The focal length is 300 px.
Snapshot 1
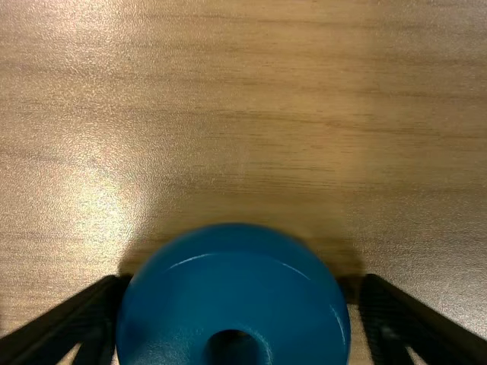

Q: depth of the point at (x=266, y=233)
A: 8.2 centimetres.
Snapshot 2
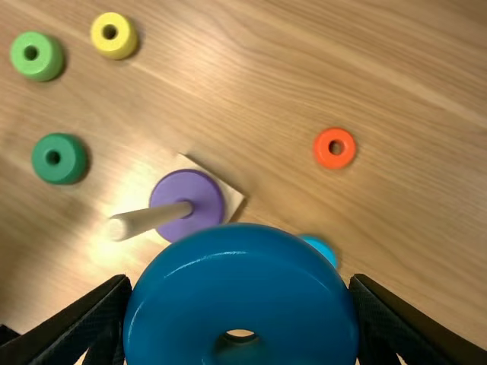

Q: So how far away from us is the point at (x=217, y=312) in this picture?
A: 7.5 centimetres.
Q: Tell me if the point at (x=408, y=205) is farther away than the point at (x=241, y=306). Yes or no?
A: Yes.
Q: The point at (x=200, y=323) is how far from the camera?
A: 7.6 centimetres.
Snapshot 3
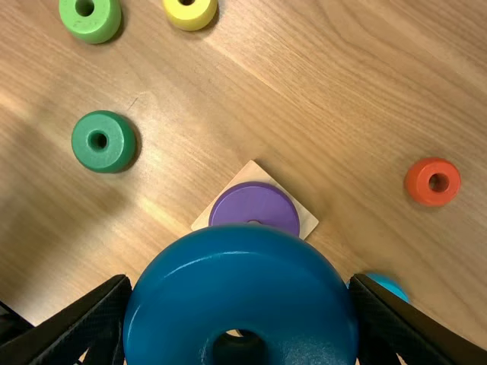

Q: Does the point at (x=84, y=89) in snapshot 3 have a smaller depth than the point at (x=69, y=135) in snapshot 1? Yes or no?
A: No.
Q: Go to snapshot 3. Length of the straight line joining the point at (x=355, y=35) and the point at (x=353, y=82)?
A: 4.2 centimetres.
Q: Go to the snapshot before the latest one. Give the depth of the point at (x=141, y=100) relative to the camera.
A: 33.5 centimetres.
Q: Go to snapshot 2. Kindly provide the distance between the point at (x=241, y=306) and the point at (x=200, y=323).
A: 1.2 centimetres.
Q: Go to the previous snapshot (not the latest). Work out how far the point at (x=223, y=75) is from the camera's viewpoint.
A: 32.9 centimetres.
